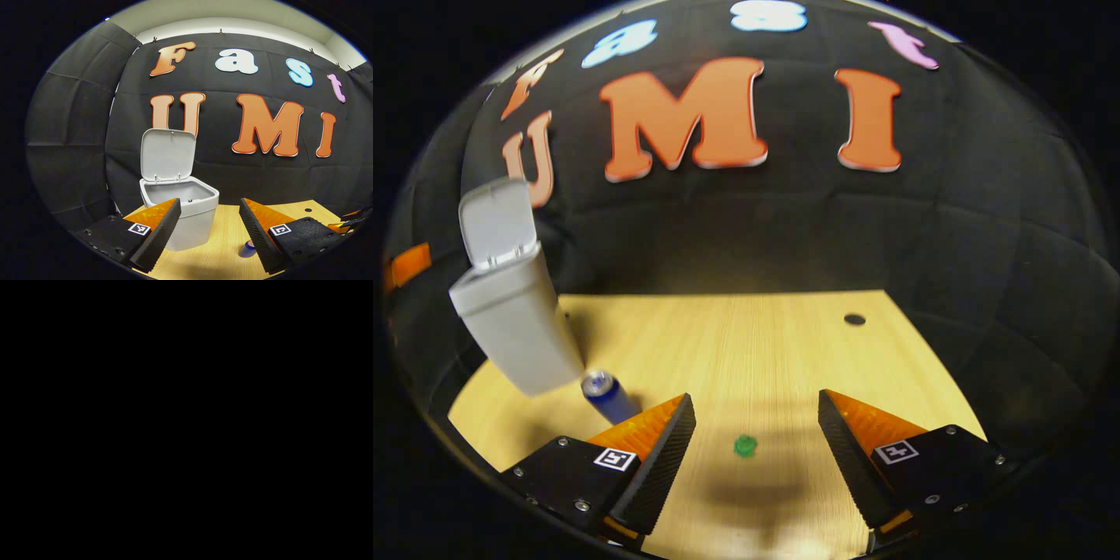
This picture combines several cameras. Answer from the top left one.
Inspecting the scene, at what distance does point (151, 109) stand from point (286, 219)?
769 millimetres

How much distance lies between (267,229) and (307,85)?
851 mm

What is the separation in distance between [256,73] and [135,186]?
1.062m

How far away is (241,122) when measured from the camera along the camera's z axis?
1.783 ft

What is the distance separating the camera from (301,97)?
1.385 ft

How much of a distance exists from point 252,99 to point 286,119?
21.2 centimetres

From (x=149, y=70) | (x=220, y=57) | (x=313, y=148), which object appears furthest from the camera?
(x=149, y=70)

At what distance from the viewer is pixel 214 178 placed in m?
0.604

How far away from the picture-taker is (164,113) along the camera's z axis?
0.674 m

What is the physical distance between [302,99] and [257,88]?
290 mm

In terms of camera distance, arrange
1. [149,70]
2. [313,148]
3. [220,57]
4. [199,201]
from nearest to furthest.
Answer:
[199,201] < [313,148] < [220,57] < [149,70]

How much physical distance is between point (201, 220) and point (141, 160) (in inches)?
11.39

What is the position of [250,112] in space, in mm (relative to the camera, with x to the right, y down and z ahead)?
(296, -153, 517)

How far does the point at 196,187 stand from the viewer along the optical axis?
45.4cm

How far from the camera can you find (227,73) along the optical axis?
551mm

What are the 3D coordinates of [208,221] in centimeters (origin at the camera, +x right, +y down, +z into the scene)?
(5.5, 28.4, 30.3)

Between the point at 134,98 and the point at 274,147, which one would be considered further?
the point at 134,98

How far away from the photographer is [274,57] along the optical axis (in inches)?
17.80

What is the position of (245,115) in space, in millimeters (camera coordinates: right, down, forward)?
(272, -131, 527)

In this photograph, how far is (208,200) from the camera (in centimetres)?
29.1

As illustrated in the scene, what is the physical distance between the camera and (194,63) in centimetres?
61.8

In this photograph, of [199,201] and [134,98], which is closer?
[199,201]
